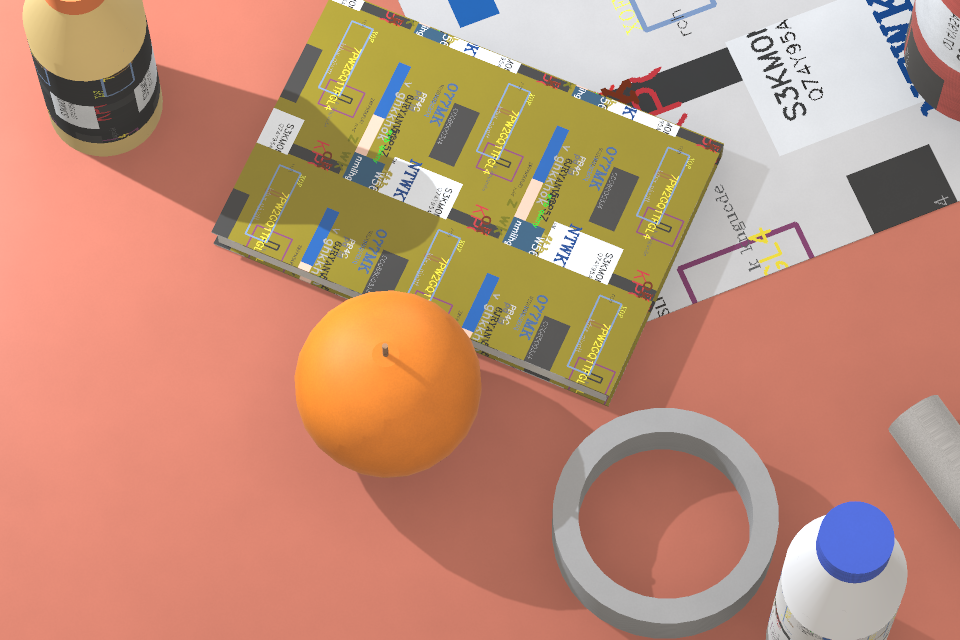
I'm trying to figure out if the bottle near column 840, row 578 or the spot at column 809, row 197 is closer to the camera. Which?

bottle near column 840, row 578

Depth reading at the book near column 471, row 193, in m?

1.59

Tell me the distance from the viewpoint to the spot at column 320, row 155. (Unit: m)

1.60

how far between the bottle near column 840, row 578 and the book near column 471, row 193
(Unit: m)

0.29

How far is the spot at column 282, row 234 located from the spot at column 320, row 155, in m?

0.04

Camera-to-spot at column 542, row 305 range, in m?

1.57

